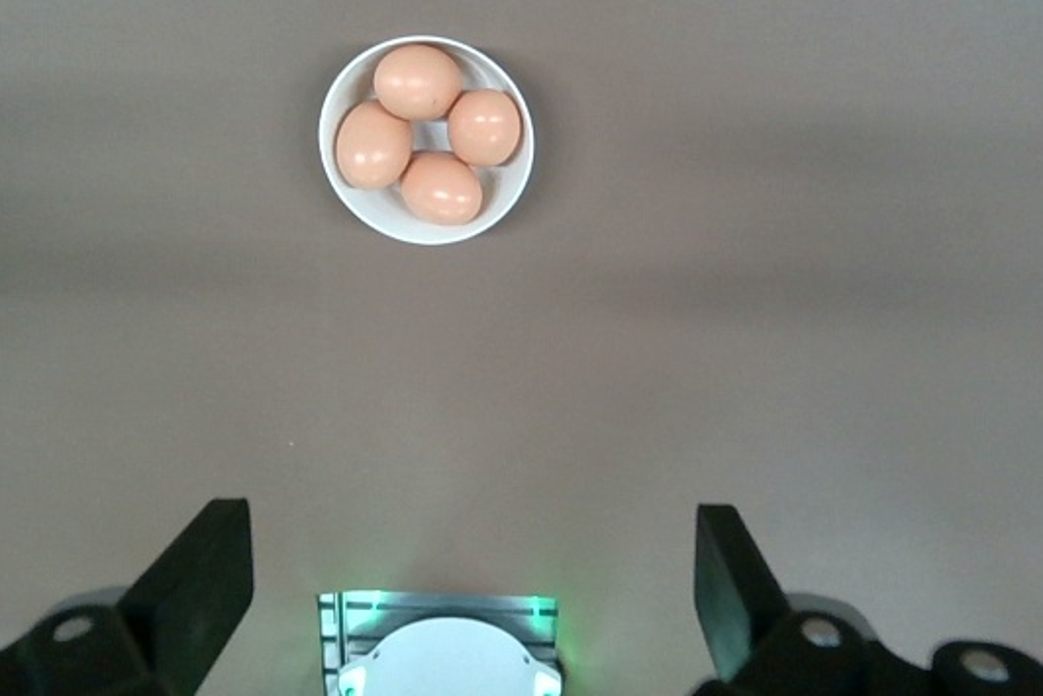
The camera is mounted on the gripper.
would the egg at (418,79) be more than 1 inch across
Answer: Yep.
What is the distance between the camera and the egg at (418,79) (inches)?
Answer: About 16.0 inches from the camera.
